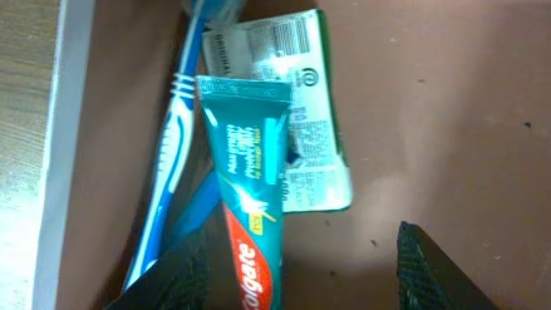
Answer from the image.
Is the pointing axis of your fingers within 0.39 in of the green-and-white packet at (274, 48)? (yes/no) No
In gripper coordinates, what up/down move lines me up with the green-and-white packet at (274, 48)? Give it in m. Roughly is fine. The gripper should go 0.02 m up.
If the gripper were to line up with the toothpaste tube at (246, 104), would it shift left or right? Left, I think.
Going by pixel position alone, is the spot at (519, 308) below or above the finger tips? In the shot, the spot at (519, 308) is below the finger tips.
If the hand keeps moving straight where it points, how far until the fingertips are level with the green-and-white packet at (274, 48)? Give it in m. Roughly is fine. About 0.09 m.
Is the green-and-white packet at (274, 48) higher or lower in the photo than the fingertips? The green-and-white packet at (274, 48) is higher in the photo.
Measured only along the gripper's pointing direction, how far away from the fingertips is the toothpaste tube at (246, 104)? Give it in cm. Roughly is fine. 6 cm in the pointing direction.
